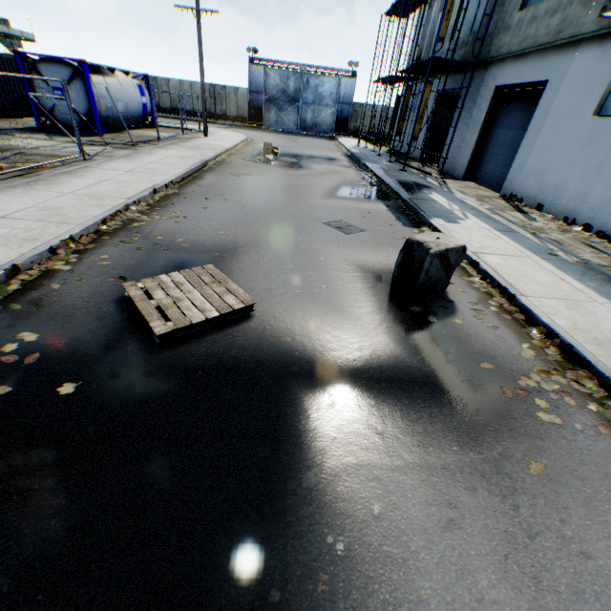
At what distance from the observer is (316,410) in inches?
117

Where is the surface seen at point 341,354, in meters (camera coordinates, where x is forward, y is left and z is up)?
(3.69, -0.43, -0.59)

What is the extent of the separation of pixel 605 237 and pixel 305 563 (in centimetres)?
1095

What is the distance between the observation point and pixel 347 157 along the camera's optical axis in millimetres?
20562

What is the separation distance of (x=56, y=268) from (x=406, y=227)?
25.2 feet

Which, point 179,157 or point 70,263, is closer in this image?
point 70,263

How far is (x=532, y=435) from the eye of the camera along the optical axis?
298cm

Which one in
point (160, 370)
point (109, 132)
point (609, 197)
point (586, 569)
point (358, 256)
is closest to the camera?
point (586, 569)

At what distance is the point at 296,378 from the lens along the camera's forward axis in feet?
10.8

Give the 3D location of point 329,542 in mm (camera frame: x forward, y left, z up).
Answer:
(2066, -165, -1605)

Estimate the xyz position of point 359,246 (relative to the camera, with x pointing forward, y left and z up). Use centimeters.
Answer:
(677, -120, 130)

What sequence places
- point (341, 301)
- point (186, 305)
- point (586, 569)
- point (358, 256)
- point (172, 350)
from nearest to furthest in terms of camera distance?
point (586, 569)
point (172, 350)
point (186, 305)
point (341, 301)
point (358, 256)

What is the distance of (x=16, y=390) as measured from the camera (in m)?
2.79

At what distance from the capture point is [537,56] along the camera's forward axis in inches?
448

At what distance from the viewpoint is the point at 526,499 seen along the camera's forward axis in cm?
245

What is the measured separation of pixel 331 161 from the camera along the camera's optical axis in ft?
58.4

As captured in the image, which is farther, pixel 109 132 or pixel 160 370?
pixel 109 132

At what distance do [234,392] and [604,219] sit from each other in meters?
10.9

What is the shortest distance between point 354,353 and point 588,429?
8.10ft

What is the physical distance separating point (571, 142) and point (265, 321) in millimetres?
11789

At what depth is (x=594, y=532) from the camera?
2.30 meters

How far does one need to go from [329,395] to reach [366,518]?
1.13m

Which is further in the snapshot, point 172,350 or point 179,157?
point 179,157
